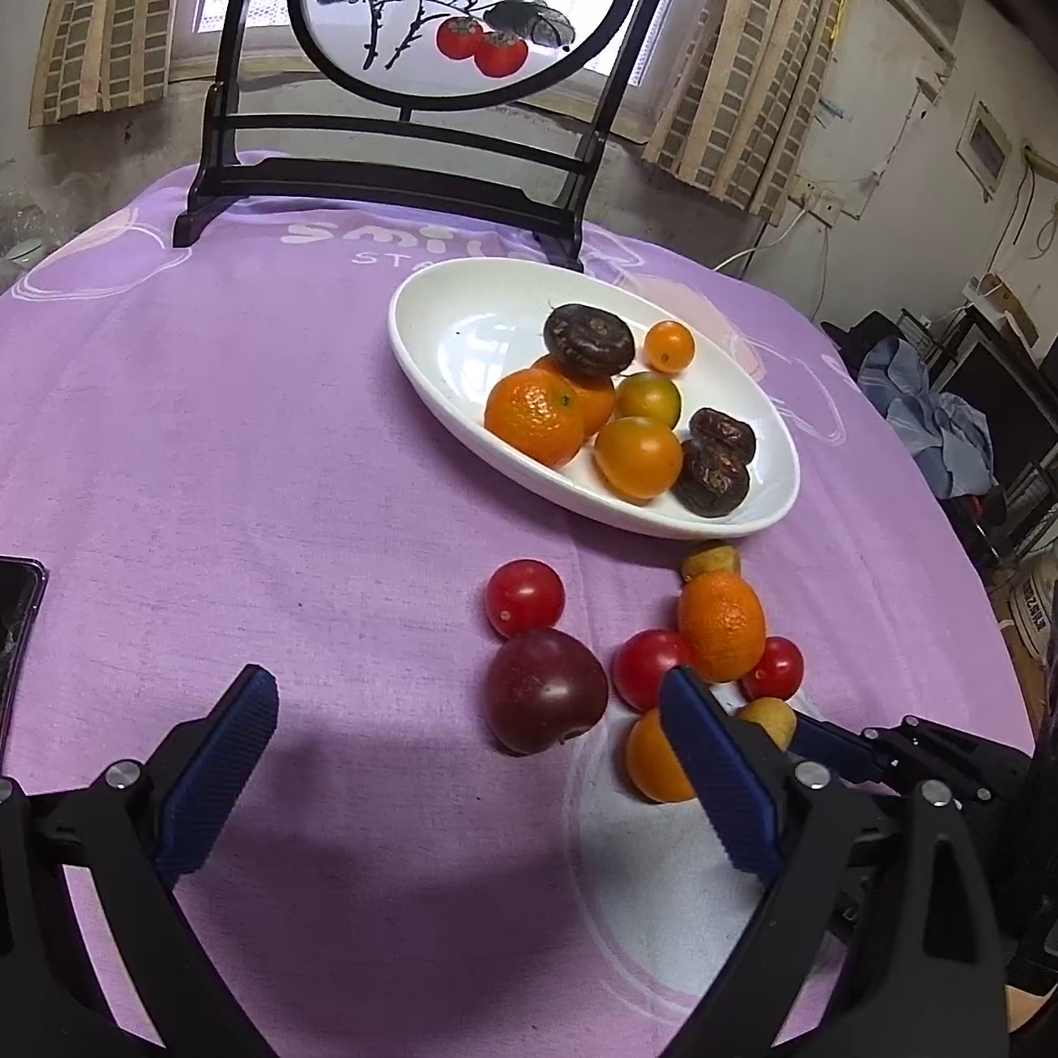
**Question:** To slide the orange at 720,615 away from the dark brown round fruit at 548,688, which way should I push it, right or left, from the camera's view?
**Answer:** Right

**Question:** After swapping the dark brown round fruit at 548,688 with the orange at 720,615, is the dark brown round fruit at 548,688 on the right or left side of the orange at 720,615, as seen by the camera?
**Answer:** Right

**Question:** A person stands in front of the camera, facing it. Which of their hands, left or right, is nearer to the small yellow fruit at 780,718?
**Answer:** Left

